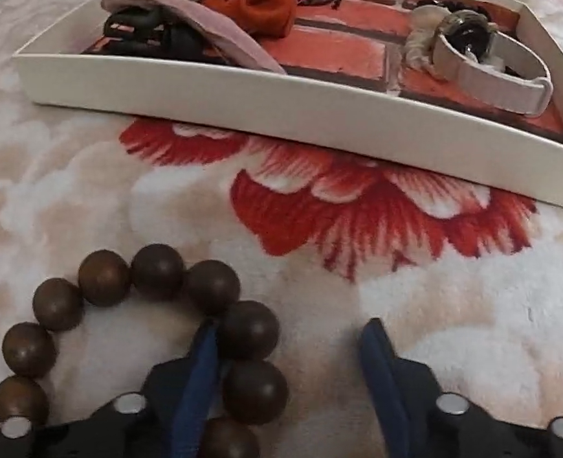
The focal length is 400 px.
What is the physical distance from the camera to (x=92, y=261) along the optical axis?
125mm

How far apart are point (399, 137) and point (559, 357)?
0.111 meters

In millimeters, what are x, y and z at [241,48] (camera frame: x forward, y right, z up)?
(186, -21, 91)

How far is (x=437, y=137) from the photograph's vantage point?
0.509 feet

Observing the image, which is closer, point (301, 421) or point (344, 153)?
point (301, 421)

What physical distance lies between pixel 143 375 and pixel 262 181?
0.092 metres

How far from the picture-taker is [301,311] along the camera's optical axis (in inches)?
5.12

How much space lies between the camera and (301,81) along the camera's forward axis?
0.152 m

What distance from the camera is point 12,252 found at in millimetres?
142

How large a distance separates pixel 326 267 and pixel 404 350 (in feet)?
0.131

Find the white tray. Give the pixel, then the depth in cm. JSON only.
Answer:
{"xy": [321, 122], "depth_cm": 16.6}

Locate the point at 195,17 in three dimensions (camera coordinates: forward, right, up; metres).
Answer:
(0.177, -0.044, 0.106)

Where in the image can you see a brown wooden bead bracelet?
(153, 363)

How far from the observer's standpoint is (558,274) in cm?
13.9

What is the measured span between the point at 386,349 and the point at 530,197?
12.1 centimetres

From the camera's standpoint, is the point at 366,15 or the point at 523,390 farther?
the point at 366,15

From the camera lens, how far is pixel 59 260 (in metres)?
0.141

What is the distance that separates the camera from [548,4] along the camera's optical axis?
34.8 cm

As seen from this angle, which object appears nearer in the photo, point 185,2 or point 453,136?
point 453,136
